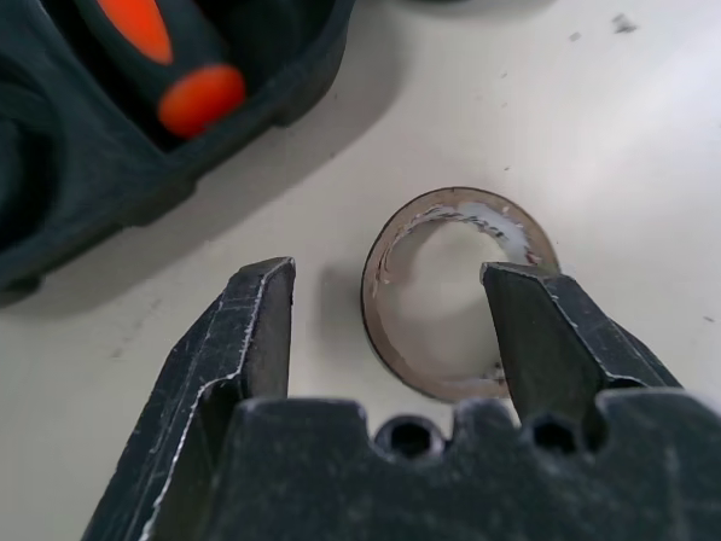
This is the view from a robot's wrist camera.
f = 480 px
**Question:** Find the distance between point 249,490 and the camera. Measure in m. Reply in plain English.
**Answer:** Relative to the camera, point 249,490 sits at a depth of 0.05 m.

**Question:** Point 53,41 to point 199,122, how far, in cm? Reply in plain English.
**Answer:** Taking depth into account, point 53,41 and point 199,122 are 4 cm apart.

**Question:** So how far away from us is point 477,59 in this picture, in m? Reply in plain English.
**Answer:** Relative to the camera, point 477,59 sits at a depth of 0.13 m.

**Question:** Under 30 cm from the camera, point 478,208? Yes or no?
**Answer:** yes

